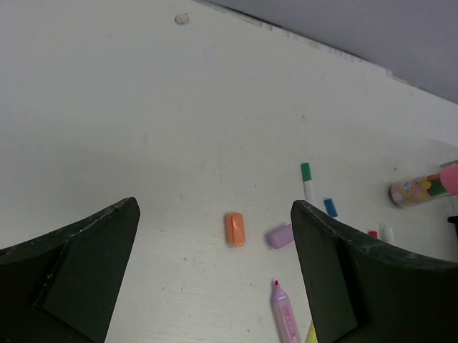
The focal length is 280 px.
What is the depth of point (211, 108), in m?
0.44
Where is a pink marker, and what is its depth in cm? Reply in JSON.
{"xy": [280, 300], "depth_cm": 37.1}
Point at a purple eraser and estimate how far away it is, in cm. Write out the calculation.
Pixel: (280, 236)
Opposite edges: (277, 228), (285, 244)
Size in pixels = √((285 − 277)² + (244 − 228)²) = 18 px
True size ≈ 2.5 cm
Depth = focal length × true size / size in pixels = 280 × 2.5 / 18 = 38.9 cm
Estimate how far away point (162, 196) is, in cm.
37.2
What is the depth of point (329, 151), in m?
0.49
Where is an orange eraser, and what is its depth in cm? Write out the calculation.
Pixel: (234, 224)
Opposite edges: (233, 212), (236, 245)
Size in pixels = √((236 − 233)² + (245 − 212)²) = 33 px
True size ≈ 4.4 cm
Depth = focal length × true size / size in pixels = 280 × 4.4 / 33 = 37.3 cm
